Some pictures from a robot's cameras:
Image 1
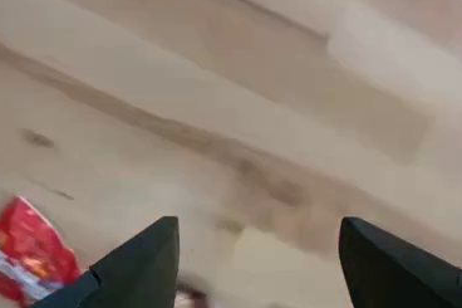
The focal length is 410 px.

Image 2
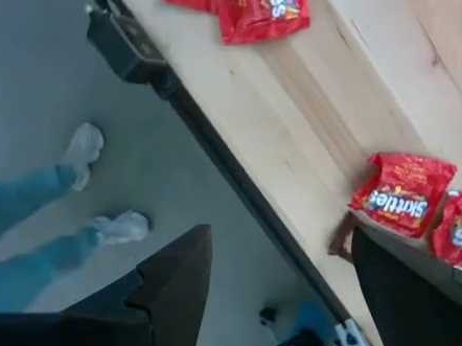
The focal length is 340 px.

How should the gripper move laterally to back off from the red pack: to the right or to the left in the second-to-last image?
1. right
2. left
1

